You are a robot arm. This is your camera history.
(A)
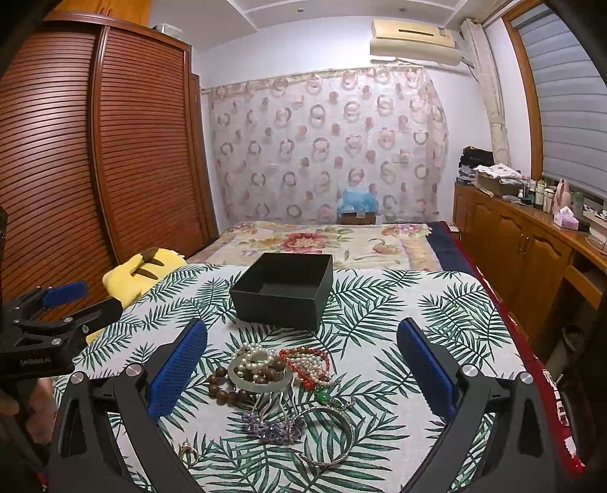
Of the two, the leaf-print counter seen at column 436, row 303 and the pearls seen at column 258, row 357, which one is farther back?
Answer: Looks like the leaf-print counter.
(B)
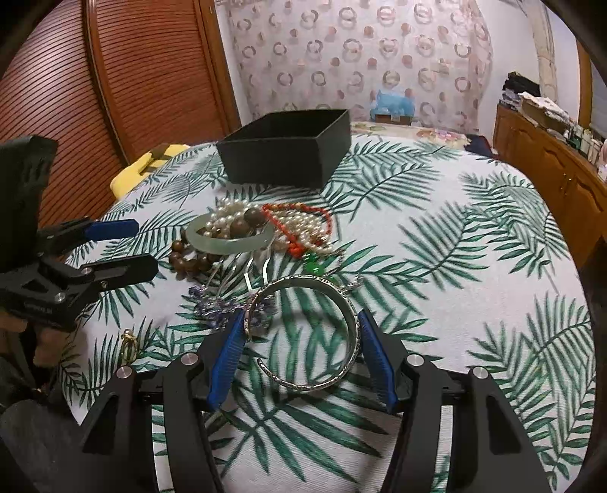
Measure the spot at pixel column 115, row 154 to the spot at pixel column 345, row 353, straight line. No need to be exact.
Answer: About 1.07 metres apart.
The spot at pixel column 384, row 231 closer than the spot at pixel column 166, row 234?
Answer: yes
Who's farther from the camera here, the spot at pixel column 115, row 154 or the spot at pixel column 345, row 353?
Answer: The spot at pixel column 115, row 154, by depth.
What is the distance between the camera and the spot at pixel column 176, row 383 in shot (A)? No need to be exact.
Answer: Looks like 0.07 metres.
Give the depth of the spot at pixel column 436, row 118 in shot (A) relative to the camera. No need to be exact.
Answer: About 1.61 metres.
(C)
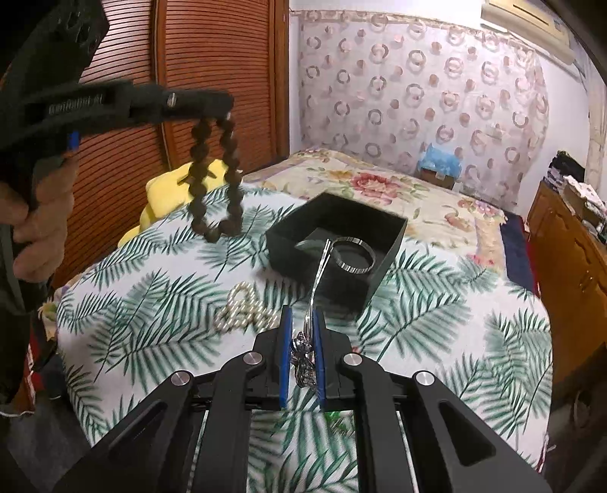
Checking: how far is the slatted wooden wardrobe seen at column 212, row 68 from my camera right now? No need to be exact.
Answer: Roughly 0.73 metres from the viewpoint.
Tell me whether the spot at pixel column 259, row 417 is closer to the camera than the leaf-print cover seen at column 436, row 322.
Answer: yes
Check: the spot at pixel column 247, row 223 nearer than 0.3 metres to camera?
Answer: no
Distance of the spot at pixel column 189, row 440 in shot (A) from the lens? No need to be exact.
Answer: Roughly 0.16 metres.
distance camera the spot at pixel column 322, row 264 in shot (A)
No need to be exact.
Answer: It's 0.40 metres away.
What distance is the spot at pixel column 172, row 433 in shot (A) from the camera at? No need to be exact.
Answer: About 0.17 metres.
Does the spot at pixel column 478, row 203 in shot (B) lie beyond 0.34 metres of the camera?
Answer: no
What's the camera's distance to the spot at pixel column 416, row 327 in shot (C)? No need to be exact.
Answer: Around 0.22 metres.
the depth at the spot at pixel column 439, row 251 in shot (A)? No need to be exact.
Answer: Close to 1.06 metres.
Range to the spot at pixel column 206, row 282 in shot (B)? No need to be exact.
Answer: It's 0.17 metres away.
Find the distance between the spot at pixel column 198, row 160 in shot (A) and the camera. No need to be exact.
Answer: The camera is 1.30 metres from the spot at pixel column 198, row 160 in shot (A).
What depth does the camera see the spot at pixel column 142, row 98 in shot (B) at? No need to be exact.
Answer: Looks like 0.66 metres.
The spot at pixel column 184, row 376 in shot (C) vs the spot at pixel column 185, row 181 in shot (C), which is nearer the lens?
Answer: The spot at pixel column 184, row 376 in shot (C) sits closer.
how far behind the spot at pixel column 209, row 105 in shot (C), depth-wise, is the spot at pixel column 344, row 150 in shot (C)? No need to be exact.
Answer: It's 1.95 metres deeper.
